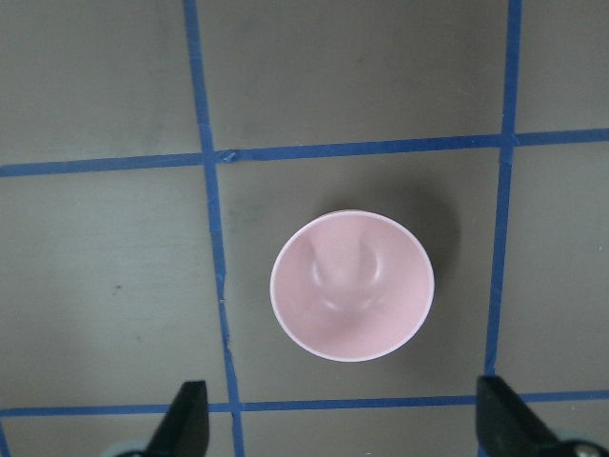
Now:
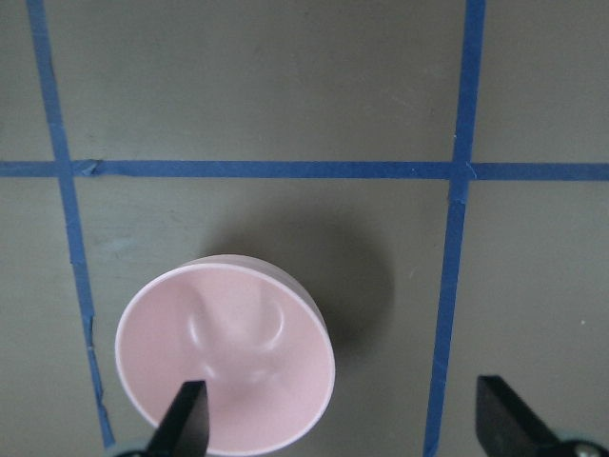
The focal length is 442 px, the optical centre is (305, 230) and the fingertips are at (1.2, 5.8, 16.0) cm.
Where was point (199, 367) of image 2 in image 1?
[322, 301]
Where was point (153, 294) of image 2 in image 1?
[295, 244]
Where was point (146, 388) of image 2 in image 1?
[290, 316]
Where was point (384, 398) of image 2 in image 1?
[454, 321]
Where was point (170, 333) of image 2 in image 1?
[300, 276]
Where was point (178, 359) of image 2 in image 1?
[307, 296]
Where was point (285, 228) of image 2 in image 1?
[377, 193]
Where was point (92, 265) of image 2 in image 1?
[226, 232]
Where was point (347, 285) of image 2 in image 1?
[425, 232]
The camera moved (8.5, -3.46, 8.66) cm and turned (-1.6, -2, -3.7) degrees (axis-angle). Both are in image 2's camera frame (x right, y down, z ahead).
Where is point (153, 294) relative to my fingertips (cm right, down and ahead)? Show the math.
Match in image 1: (295, 244)
Lens distortion: small
With the camera's turn undone = (295, 244) rotated by (1.6, 2, 3.7) degrees = (310, 231)
Shift in x = 310 - 153 = 157 px
Pixels from centre = 310 - 305 = 5 px
Depth = (focal length * move right - pixels from centre * move ahead) / shift = (442 * 8.5 - 5 * 8.66) / 157 = (3757 - 43.3) / 157 = 3713.7 / 157 = 23.7 cm
Right of the camera = (x - centre x) * depth / focal length = (153 - 305) * 23.7 / 442 = -8.2 cm
Down from the camera = (y - centre y) * depth / focal length = (294 - 230) * 23.7 / 442 = 3.4 cm
Offset = (right, down, depth) - fingertips = (-8.2, 3.4, 23.7) - (1.2, 5.8, 16.0) = (-9.4, -2.4, 7.7) cm
Is that point where the fingertips would close? no
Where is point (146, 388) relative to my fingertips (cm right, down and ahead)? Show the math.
Match in image 1: (290, 316)
Lens distortion: small
With the camera's turn undone = (290, 316) rotated by (1.6, 2, 3.7) degrees = (300, 303)
Shift in x = 300 - 146 = 154 px
Pixels from centre = 300 - 305 = -5 px
Depth = (focal length * move right - pixels from centre * move ahead) / shift = (442 * 8.5 - (-5) * 8.66) / 154 = (3757 - (-43.3)) / 154 = 3800.3 / 154 = 24.7 cm
Right of the camera = (x - centre x) * depth / focal length = (146 - 305) * 24.7 / 442 = -8.9 cm
Down from the camera = (y - centre y) * depth / focal length = (388 - 230) * 24.7 / 442 = 8.8 cm
Offset = (right, down, depth) - fingertips = (-8.9, 8.8, 24.7) - (1.2, 5.8, 16.0) = (-10.1, 3.0, 8.7) cm
Is that point where the fingertips would close? no
